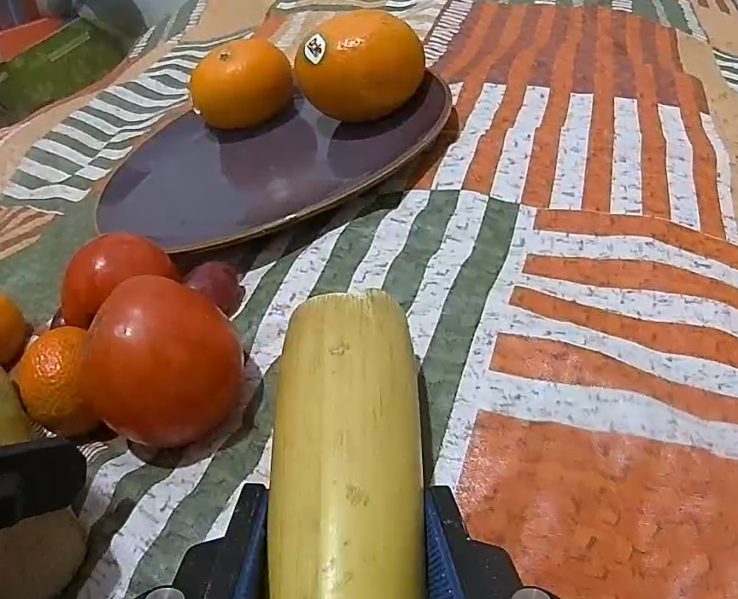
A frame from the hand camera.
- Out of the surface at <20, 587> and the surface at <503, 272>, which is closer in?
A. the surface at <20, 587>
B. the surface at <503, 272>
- A
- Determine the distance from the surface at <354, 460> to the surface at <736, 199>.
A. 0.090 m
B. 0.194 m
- B
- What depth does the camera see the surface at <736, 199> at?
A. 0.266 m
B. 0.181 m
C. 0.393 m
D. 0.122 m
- B
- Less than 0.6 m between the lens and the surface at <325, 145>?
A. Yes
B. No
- A
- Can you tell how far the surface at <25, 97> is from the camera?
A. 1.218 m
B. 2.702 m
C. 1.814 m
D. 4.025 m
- A
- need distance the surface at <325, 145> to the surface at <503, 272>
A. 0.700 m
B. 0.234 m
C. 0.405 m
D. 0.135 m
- D
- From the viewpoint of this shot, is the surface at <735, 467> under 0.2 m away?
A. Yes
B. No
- A
